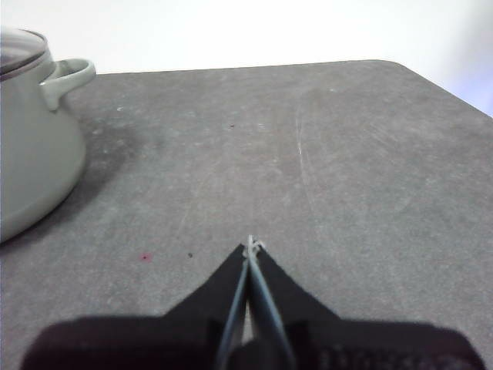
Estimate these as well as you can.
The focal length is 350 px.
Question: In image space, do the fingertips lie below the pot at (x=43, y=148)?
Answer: Yes.

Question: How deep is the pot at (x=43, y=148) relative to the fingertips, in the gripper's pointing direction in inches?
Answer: Estimated 6.3in.

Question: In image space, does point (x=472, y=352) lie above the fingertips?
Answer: No.

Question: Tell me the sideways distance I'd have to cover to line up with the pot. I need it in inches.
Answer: 6.7in left.

